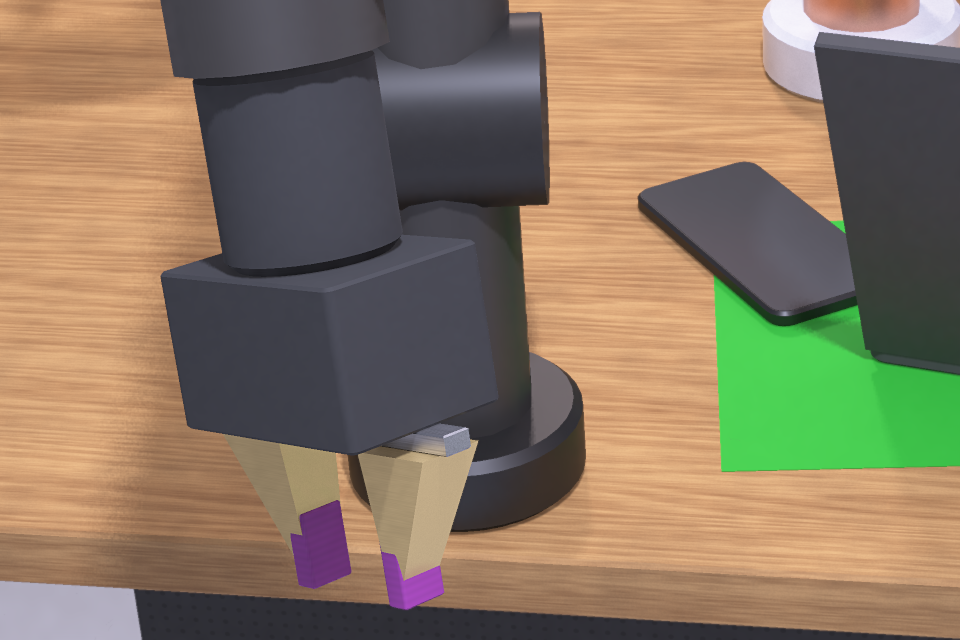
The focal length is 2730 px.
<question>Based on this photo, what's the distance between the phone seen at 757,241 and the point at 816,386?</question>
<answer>about 12.2 centimeters</answer>
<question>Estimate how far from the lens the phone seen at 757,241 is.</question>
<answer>about 133.0 centimeters</answer>
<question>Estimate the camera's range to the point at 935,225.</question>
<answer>about 114.9 centimeters</answer>
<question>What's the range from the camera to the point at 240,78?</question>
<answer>about 72.7 centimeters</answer>
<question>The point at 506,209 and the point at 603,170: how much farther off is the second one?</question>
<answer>about 31.5 centimeters</answer>
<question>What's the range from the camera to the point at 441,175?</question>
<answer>about 107.6 centimeters</answer>
